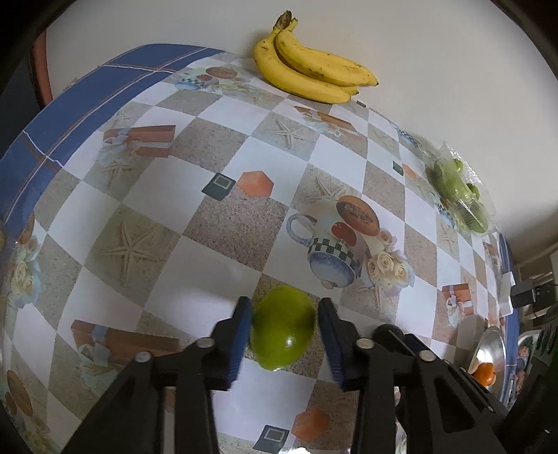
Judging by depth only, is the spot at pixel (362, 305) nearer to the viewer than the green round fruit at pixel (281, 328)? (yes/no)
no
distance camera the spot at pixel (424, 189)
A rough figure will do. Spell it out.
twenty-seven centimetres
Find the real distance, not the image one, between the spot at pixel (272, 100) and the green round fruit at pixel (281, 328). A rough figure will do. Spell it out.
twenty-eight centimetres
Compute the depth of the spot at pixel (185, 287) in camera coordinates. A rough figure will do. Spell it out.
fourteen centimetres
